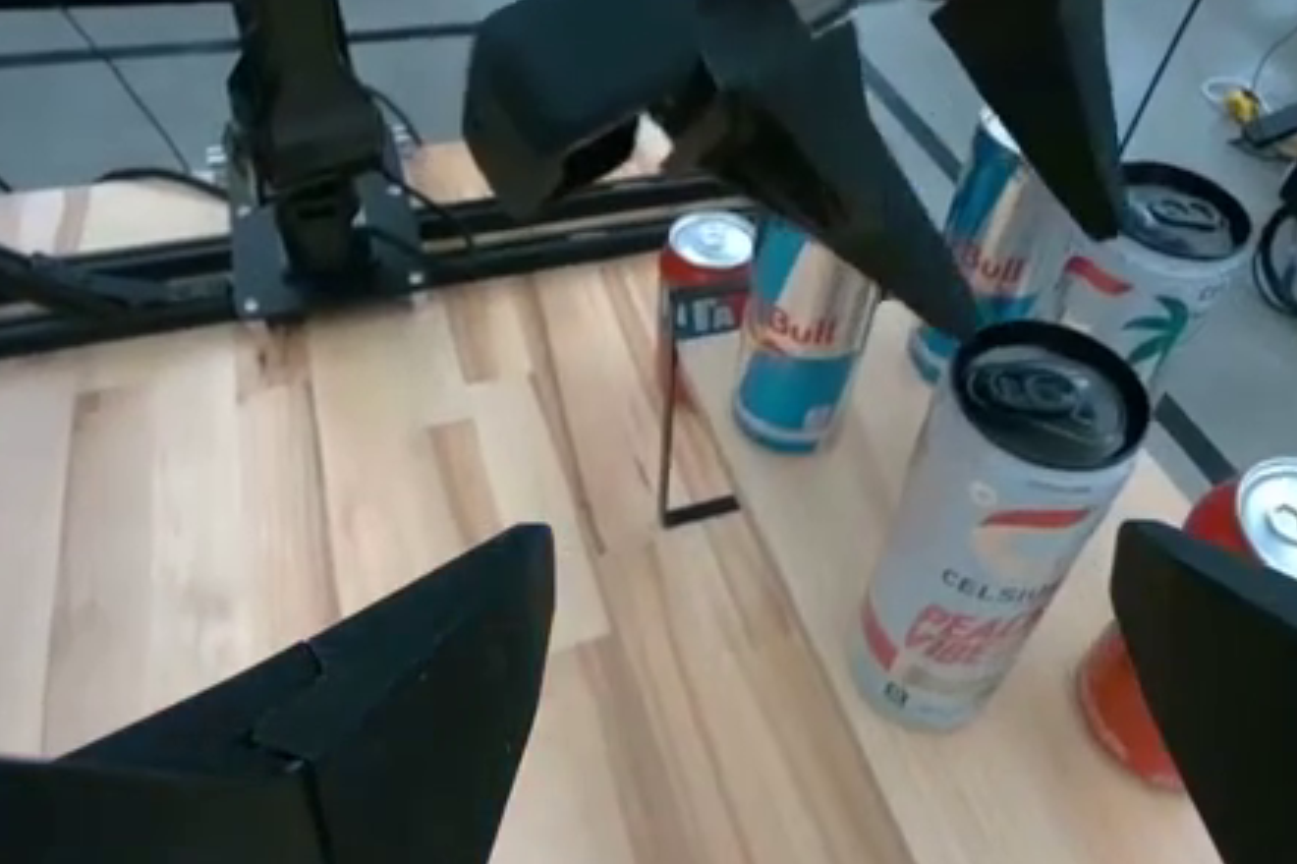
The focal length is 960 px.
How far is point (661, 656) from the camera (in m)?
0.515
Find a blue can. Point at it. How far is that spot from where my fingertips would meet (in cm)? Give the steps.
Where the fingertips would meet: at (847, 555), depth ≈ 10.9 cm
Blue can: at (812, 296), depth ≈ 35.7 cm
Ahead = object depth − fingertip depth = 35.7 − 10.9 = 24.8 cm
Right of the fingertips ≈ 1.1 cm
Down from the fingertips ≈ -5.5 cm
Total distance = √(ahead² + right² + down²) = √(24.8² + 1.1² + (-5.5)²) = 25.4 cm
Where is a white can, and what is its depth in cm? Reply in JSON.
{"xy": [1148, 281], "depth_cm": 31.1}
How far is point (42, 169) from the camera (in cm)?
198.2
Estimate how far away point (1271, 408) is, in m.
1.938
